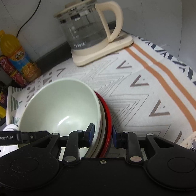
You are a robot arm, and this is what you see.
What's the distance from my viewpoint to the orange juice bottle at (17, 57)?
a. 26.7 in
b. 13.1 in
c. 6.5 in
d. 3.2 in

b

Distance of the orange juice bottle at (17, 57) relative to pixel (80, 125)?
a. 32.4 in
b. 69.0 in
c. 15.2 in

c

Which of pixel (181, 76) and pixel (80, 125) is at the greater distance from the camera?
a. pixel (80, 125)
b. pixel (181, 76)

b

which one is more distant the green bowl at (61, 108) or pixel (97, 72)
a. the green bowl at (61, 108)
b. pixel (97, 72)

b

